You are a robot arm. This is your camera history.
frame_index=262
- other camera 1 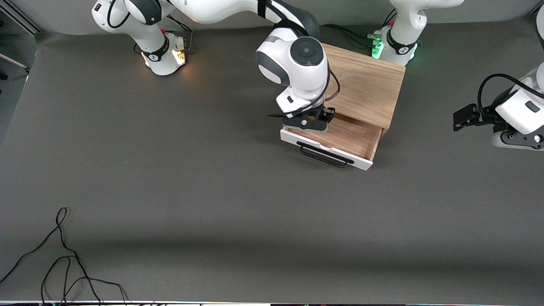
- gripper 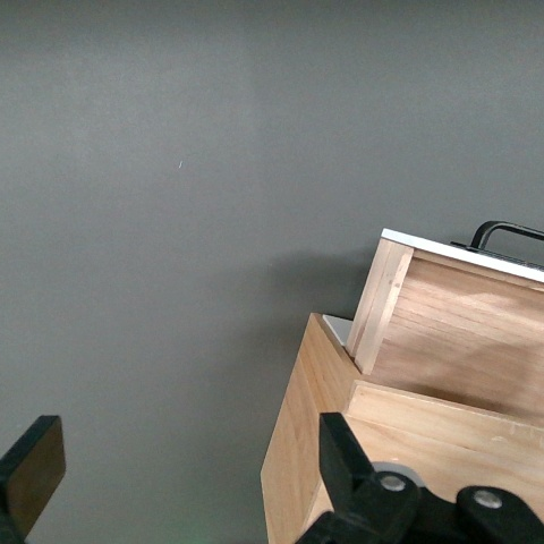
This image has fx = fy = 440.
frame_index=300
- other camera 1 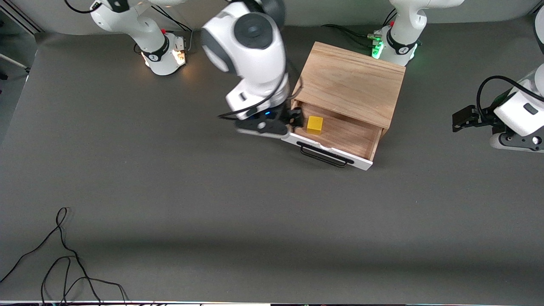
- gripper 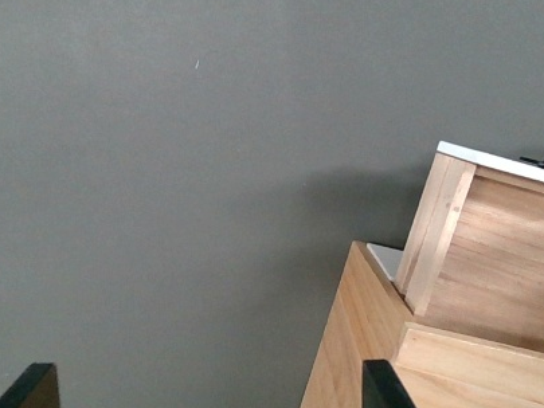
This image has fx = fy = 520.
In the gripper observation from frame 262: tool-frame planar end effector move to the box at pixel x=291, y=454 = right: 3.6 inches, down: 6.9 inches
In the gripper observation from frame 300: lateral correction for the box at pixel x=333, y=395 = right: 3.8 inches
